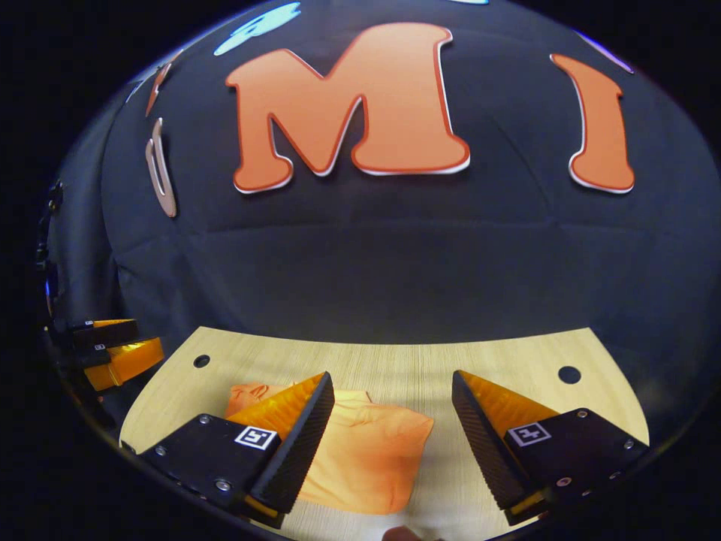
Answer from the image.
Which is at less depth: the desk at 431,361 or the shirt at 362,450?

The closer one is the shirt.

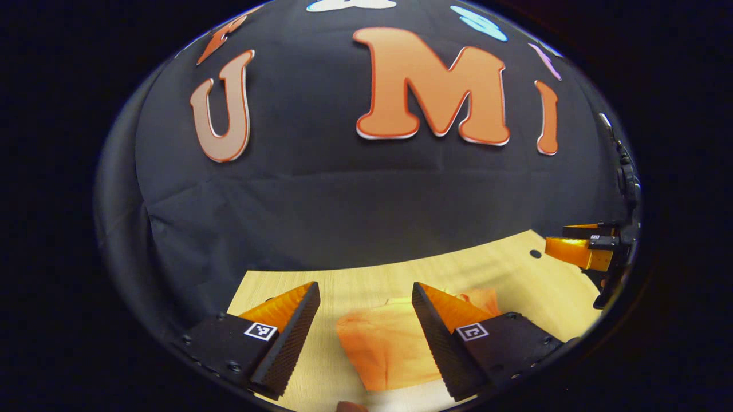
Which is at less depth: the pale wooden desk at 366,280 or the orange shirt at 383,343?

The closer one is the orange shirt.

